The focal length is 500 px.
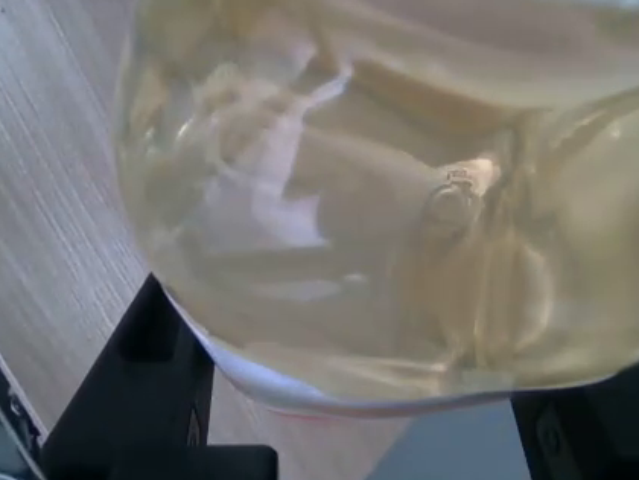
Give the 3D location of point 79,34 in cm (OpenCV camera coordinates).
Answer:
(-18.2, -15.7, 36.6)

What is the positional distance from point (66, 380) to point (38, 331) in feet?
0.119

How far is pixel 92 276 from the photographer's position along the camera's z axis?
13.32 inches

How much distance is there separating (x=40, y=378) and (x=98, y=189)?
134 millimetres

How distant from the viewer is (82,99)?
14.08 inches

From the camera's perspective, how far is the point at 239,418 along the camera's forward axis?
0.386 metres

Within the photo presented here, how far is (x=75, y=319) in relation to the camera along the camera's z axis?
32.6 centimetres

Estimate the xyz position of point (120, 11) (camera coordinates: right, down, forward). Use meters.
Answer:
(-0.161, -0.186, 0.392)

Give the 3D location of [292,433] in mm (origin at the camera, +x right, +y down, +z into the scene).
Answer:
(-22, 163, 419)

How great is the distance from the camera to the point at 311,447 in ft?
1.418

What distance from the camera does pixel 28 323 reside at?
0.307 metres

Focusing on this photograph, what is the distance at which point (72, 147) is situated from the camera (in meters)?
0.345

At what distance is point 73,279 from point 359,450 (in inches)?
11.83

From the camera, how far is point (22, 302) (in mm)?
307

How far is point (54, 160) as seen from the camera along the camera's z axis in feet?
1.102

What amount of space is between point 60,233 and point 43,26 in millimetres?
154
